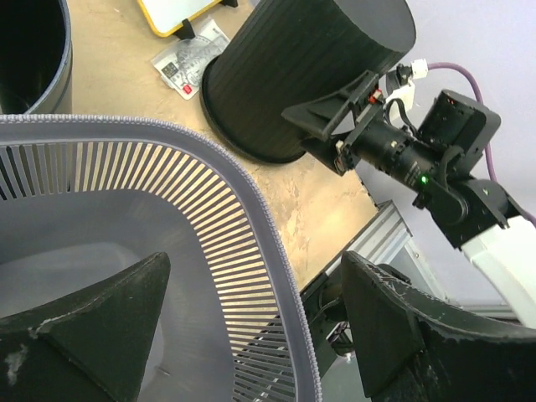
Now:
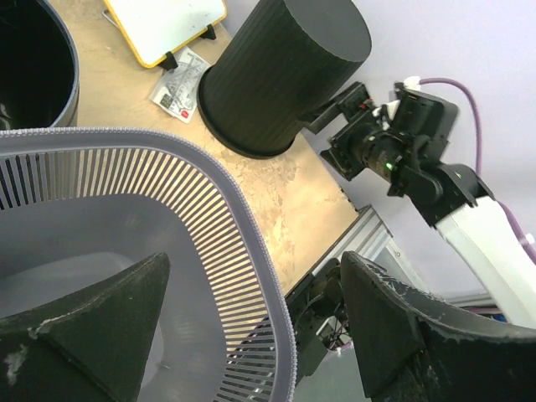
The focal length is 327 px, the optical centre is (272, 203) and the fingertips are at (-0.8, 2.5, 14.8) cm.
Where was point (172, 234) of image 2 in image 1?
[176, 231]
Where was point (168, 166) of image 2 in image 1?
[175, 162]
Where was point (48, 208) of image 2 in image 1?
[46, 200]
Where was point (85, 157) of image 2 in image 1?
[85, 150]
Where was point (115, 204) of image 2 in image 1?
[116, 199]
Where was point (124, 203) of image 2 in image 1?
[125, 197]
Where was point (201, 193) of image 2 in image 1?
[210, 189]
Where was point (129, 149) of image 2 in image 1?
[131, 143]
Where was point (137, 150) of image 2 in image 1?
[140, 144]
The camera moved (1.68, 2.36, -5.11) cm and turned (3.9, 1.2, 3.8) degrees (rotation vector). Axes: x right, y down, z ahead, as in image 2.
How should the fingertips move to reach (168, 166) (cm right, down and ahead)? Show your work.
Match in image 1: (175, 162)
Lens distortion: small
Corrected for the turn = (175, 162) rotated by (-3.9, -1.2, -3.8) degrees = (166, 191)
Disparity in y = 191 − 166 = 25 px
Pixels from centre = 191 − 203 = -12 px
Depth = (focal length × move down − pixels from centre × move ahead) / disparity = (327 × 2.36 − (-12) × (-5.11)) / 25 = (771.72 − 61.32) / 25 = 710.4 / 25 = 28.4 cm
Right of the camera = (x − centre x) × depth / focal length = (168 − 272) × 28.4 / 327 = -9.0 cm
Down from the camera = (y − centre y) × depth / focal length = (166 − 203) × 28.4 / 327 = -3.2 cm
Offset = (right, down, depth) − fingertips = (-9.0, -3.2, 28.4) − (-0.8, 2.5, 14.8) = (-8.2, -5.7, 13.6) cm
If I closed now, would that point be between the fingertips? no
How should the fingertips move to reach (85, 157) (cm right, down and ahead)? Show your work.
Match in image 1: (85, 150)
Lens distortion: small
Corrected for the turn = (85, 150) rotated by (-3.9, -1.2, -3.8) degrees = (75, 185)
Disparity in y = 185 − 157 = 28 px
Pixels from centre = 185 − 203 = -18 px
Depth = (focal length × move down − pixels from centre × move ahead) / disparity = (327 × 2.36 − (-18) × (-5.11)) / 28 = (771.72 − 91.98) / 28 = 679.74 / 28 = 24.3 cm
Right of the camera = (x − centre x) × depth / focal length = (85 − 272) × 24.3 / 327 = -13.9 cm
Down from the camera = (y − centre y) × depth / focal length = (157 − 203) × 24.3 / 327 = -3.4 cm
Offset = (right, down, depth) − fingertips = (-13.9, -3.4, 24.3) − (-0.8, 2.5, 14.8) = (-13.1, -5.9, 9.5) cm
If I closed now, would that point be between the fingertips? no
